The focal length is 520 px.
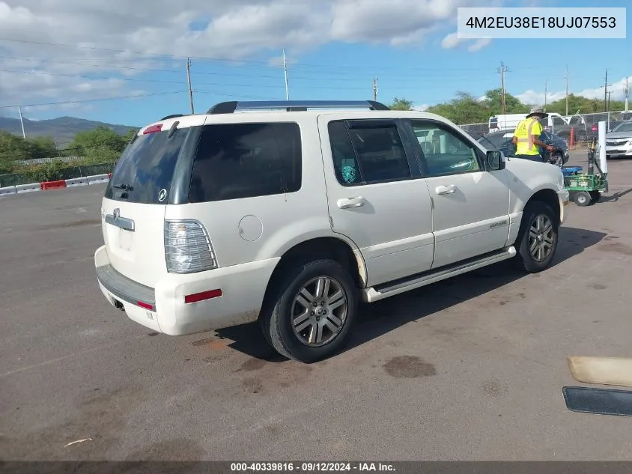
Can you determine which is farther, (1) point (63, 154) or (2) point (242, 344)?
(1) point (63, 154)

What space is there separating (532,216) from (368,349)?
2.67 metres

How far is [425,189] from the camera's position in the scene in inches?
180

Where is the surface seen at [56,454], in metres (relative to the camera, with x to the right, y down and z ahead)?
(-1.49, 1.26, 3.00)

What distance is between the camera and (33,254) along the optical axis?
858 cm

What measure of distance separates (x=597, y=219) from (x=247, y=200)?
7.52 meters

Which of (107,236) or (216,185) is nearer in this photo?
(216,185)

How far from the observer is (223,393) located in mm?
3616

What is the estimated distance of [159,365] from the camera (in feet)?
13.4

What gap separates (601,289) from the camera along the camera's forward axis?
209 inches

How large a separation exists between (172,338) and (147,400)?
43.4 inches

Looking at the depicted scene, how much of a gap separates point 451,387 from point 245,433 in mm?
1405

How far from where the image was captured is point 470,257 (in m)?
5.06

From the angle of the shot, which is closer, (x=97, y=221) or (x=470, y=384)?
(x=470, y=384)

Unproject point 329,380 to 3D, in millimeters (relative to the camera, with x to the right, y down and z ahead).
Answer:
(99, 1023, 3726)

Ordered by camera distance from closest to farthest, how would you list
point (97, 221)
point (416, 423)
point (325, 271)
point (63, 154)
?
point (416, 423) < point (325, 271) < point (97, 221) < point (63, 154)

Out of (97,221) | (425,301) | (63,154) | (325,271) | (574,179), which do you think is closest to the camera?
(325,271)

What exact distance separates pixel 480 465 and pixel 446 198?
2.53 m

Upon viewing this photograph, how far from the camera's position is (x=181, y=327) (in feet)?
11.2

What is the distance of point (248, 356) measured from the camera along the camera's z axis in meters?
4.20

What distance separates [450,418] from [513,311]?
2.02 metres

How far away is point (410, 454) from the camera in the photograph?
2.85 metres

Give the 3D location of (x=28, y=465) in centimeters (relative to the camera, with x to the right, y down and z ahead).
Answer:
(-161, 128, 292)
